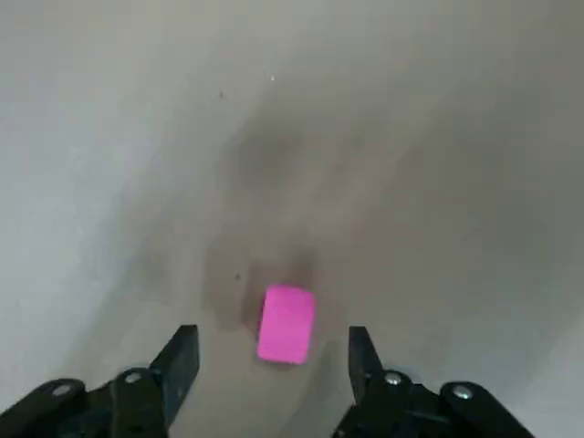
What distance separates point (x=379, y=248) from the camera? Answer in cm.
17.1
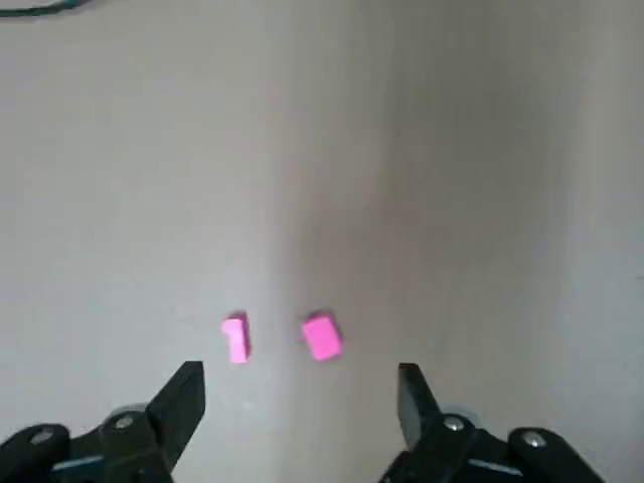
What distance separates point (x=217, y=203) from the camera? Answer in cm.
31.9
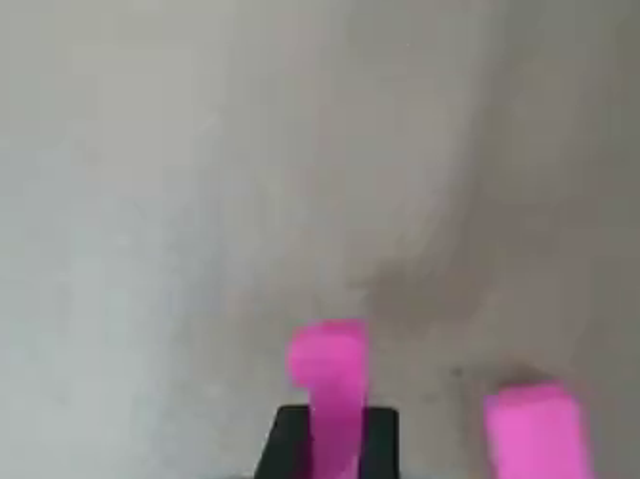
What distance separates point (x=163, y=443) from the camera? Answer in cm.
21.7
